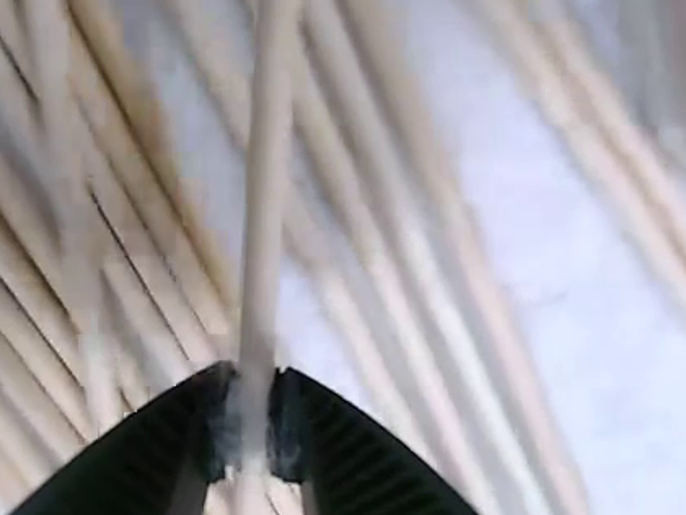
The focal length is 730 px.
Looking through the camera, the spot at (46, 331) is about 14.0 cm away.
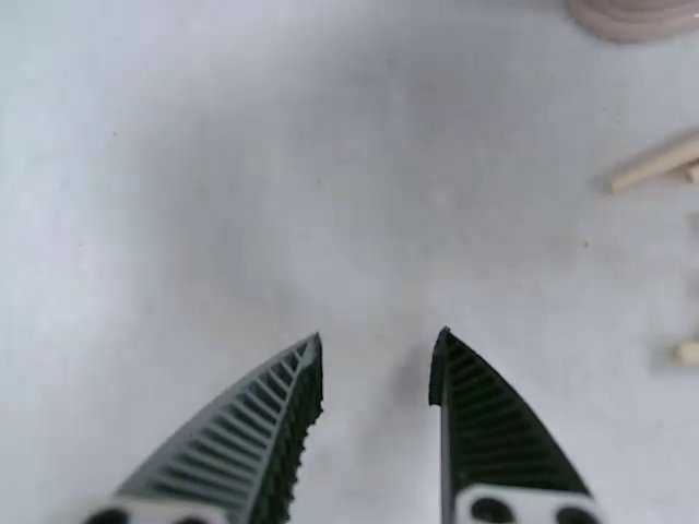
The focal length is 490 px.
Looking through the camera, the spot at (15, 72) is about 23.2 cm away.
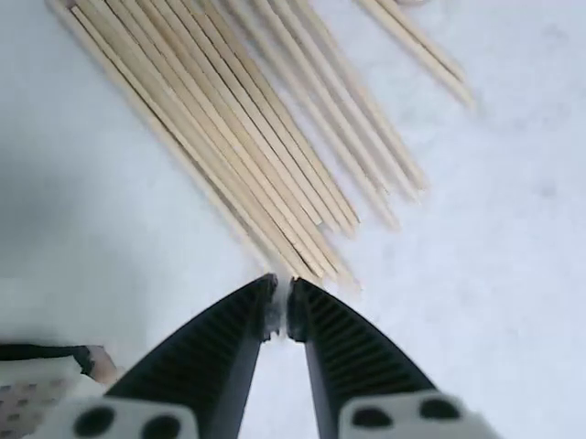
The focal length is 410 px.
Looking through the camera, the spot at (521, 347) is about 27.6 cm away.
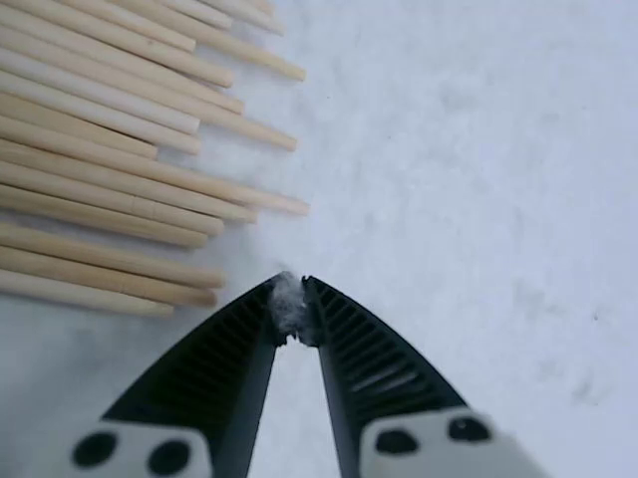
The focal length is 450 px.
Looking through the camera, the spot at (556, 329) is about 18.5 cm away.
